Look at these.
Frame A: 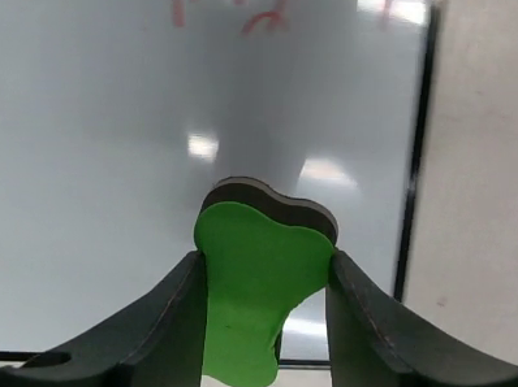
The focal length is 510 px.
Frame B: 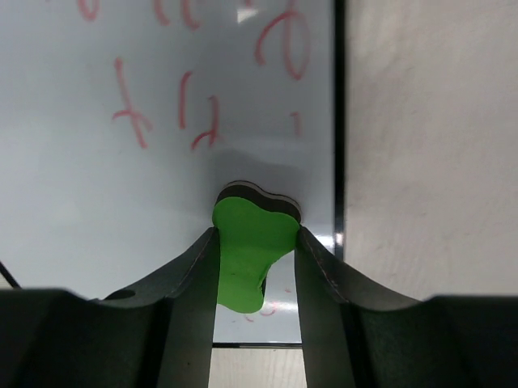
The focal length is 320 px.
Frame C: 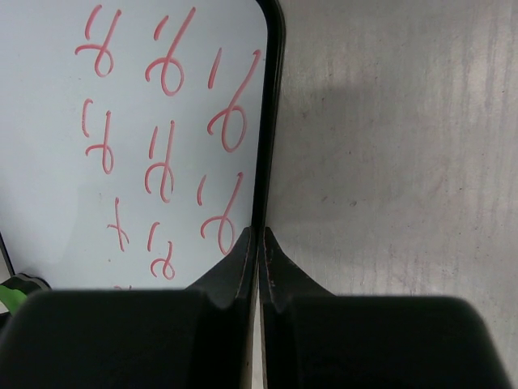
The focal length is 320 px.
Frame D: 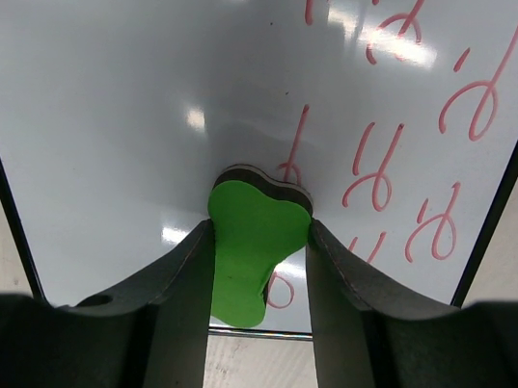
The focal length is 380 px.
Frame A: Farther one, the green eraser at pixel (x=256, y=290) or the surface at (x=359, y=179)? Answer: The surface at (x=359, y=179) is the farther one.
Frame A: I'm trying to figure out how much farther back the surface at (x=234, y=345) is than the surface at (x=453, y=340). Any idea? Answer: by 3.1 inches
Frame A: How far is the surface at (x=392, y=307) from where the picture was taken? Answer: Around 3.9 inches.
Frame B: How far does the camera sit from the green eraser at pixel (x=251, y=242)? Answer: The green eraser at pixel (x=251, y=242) sits about 5.9 inches away.
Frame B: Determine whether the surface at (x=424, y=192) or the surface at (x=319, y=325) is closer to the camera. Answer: The surface at (x=319, y=325) is in front.
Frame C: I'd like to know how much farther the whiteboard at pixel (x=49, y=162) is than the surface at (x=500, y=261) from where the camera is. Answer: I'd say 3.2 inches.
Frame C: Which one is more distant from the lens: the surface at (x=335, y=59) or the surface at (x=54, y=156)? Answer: The farther one is the surface at (x=54, y=156).
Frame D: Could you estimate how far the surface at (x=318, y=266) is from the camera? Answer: I'd say 4.4 inches.
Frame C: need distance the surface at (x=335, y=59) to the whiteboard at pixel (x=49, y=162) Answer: Roughly 7.2 inches in a straight line.
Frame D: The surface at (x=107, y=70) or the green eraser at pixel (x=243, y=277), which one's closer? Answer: That's the surface at (x=107, y=70).
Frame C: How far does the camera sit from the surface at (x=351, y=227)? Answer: About 5.4 inches from the camera.
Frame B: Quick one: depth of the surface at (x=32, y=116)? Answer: Somewhere near 5.5 inches.
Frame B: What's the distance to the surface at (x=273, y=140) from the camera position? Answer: 5.4 inches, roughly.
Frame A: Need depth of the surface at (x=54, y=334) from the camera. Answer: Depth: 9.3 inches.
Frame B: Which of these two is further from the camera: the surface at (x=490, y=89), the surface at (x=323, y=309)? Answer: The surface at (x=490, y=89).
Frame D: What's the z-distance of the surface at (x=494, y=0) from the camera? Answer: Somewhere near 4.6 inches.
